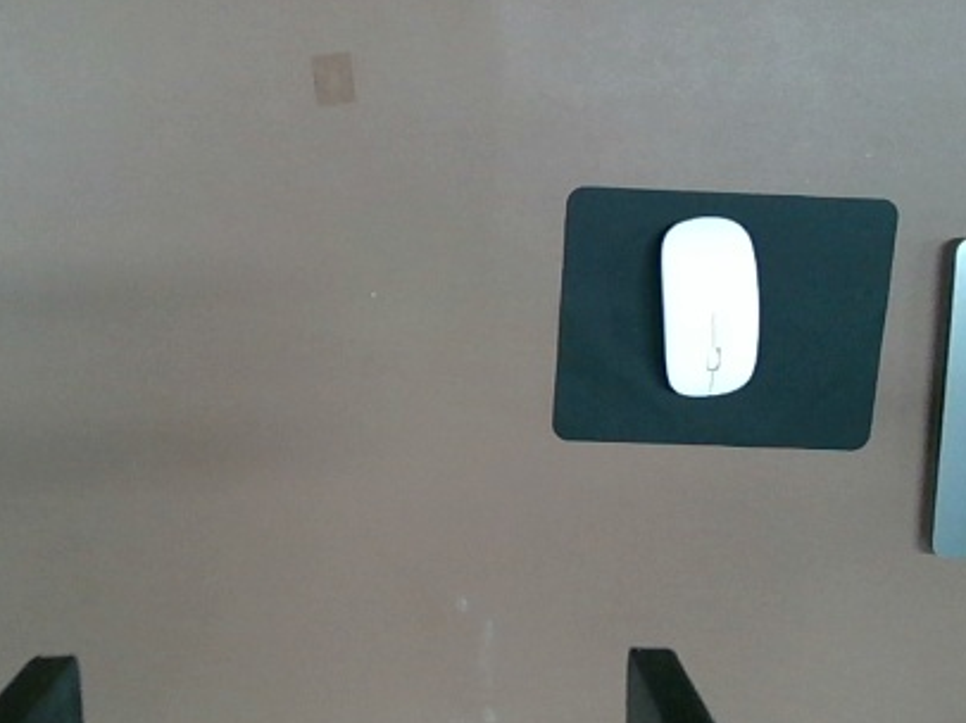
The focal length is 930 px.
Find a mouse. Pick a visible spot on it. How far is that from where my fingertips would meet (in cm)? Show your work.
Where the fingertips would meet: pixel (358, 667), depth ≈ 16.4 cm
Mouse: pixel (707, 262), depth ≈ 56.5 cm
Forward = object depth − fingertip depth = 56.5 − 16.4 = 40.1 cm
Right of the fingertips ≈ 18.9 cm
Down from the fingertips ≈ -9.7 cm
Straight-line distance = √(forward² + right² + down²) = √(40.1² + 18.9² + (-9.7)²) = 45.4 cm
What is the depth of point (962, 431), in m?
0.595
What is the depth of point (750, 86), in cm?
55.6
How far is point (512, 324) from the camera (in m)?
0.587
